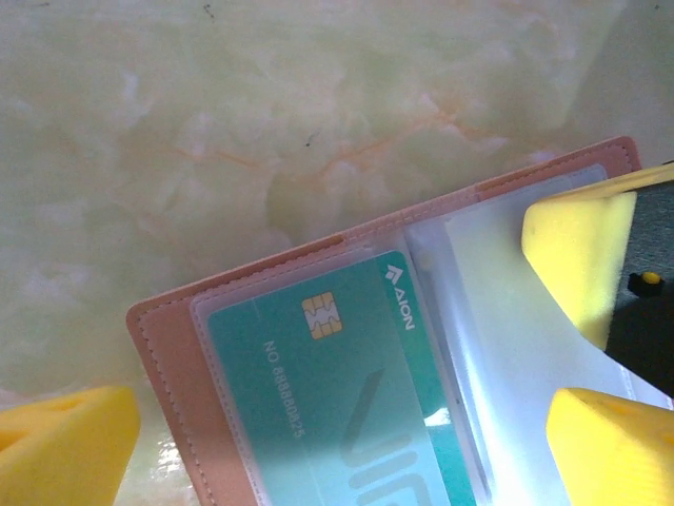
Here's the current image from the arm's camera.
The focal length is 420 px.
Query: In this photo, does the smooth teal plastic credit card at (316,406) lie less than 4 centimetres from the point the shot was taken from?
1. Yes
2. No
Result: 2.
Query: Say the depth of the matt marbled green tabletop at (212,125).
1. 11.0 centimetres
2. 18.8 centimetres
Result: 1.
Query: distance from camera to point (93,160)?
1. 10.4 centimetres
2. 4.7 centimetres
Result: 1.
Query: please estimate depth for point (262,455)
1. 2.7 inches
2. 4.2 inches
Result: 2.
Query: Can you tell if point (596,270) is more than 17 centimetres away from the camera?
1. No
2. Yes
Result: 1.
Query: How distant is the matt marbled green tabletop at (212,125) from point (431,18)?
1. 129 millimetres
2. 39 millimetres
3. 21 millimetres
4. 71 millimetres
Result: 4.
